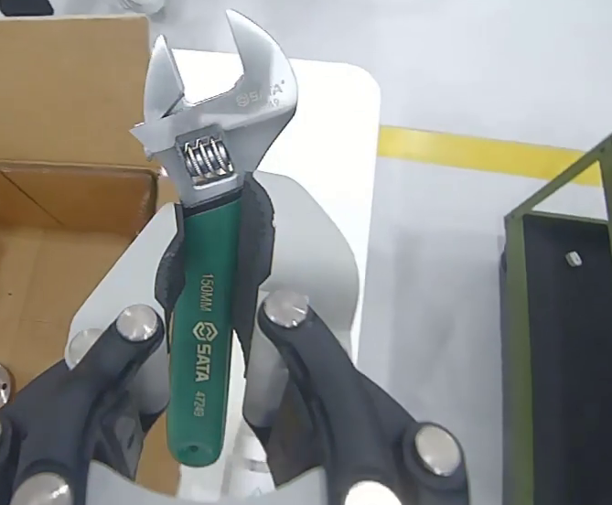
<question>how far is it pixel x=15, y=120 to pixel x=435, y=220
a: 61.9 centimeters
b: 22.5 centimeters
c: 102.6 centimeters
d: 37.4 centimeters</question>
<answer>c</answer>
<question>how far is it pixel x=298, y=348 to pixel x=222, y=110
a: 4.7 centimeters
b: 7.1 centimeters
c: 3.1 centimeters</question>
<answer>b</answer>
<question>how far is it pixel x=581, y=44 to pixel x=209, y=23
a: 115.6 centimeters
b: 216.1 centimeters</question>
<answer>a</answer>
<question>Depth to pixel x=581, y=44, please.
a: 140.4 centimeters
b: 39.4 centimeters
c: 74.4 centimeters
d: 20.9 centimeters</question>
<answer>a</answer>
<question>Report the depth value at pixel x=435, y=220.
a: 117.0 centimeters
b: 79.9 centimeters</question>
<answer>a</answer>
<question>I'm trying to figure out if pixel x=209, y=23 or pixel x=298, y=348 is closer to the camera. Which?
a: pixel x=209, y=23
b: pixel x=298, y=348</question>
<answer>b</answer>
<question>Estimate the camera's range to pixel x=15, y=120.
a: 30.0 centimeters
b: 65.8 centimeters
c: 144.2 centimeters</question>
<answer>a</answer>
